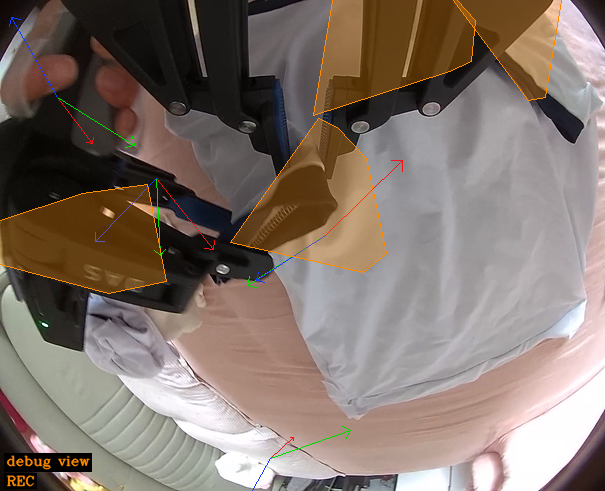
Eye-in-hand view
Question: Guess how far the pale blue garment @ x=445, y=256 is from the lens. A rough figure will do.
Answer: Roughly 0.15 metres.

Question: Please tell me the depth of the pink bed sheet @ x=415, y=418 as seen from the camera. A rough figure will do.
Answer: Roughly 0.26 metres.

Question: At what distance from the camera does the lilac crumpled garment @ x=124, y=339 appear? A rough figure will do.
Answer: Roughly 0.13 metres.

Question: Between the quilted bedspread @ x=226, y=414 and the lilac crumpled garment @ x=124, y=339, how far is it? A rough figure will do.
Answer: Roughly 0.44 metres.

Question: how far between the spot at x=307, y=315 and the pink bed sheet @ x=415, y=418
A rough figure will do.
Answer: Roughly 0.30 metres.

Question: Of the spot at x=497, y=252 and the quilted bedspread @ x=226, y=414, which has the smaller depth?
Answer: The spot at x=497, y=252.

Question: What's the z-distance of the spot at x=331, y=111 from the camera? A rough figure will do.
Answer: Roughly 0.07 metres.

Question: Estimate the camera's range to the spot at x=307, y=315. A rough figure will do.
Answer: Roughly 0.21 metres.

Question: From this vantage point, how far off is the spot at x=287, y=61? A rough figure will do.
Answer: Roughly 0.13 metres.

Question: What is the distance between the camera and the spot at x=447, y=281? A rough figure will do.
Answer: Roughly 0.16 metres.

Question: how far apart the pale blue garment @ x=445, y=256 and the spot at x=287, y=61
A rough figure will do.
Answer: Roughly 0.18 metres.

